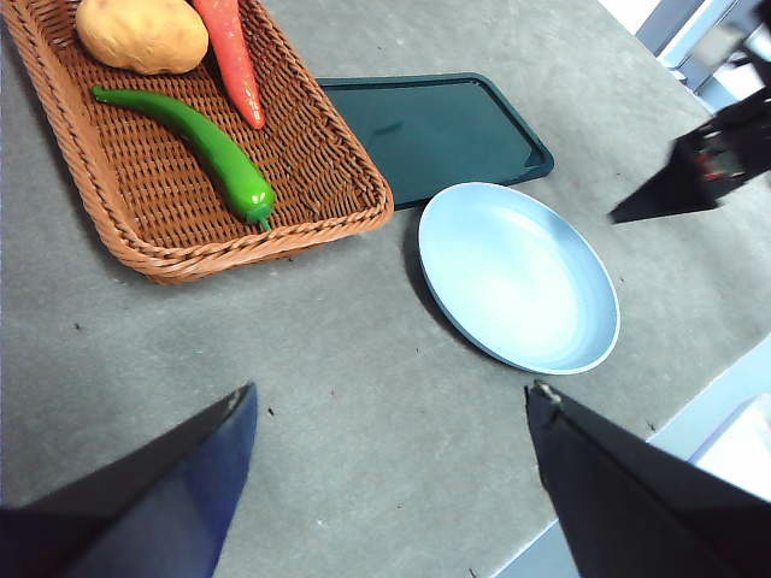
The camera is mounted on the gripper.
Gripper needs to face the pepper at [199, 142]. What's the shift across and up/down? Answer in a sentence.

In the plane normal to the approach direction, the tool must move to align with the pepper at [199, 142] by 13.9 centimetres left and 3.3 centimetres up.

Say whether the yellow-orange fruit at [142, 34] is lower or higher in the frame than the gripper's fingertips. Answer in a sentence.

In the frame, the yellow-orange fruit at [142, 34] appears higher than the gripper's fingertips.

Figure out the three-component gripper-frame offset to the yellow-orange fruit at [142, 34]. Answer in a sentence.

I can touch the yellow-orange fruit at [142, 34] with my fingertips by moving 18.3 centimetres left, 10.6 centimetres up and 32.4 centimetres forward.

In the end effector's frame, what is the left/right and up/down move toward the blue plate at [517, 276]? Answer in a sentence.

The sideways and vertical offset from the gripper's axis to the blue plate at [517, 276] is 11.2 centimetres right and 9.1 centimetres down.

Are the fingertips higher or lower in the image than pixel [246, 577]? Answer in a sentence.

In the image, the fingertips appear higher than pixel [246, 577].

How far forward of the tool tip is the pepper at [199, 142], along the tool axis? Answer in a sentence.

Only counting the approach direction, the pepper at [199, 142] is forward of the fingertip plane by 28.8 centimetres.

